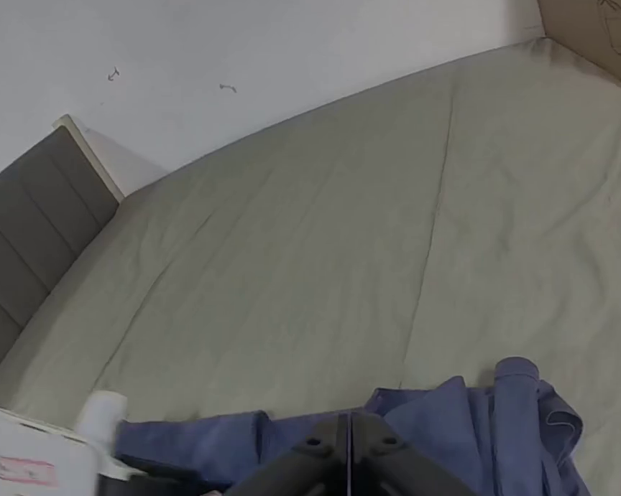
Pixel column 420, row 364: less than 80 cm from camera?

yes

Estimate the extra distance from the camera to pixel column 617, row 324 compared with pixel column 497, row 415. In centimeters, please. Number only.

4.2

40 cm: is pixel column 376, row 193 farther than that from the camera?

yes

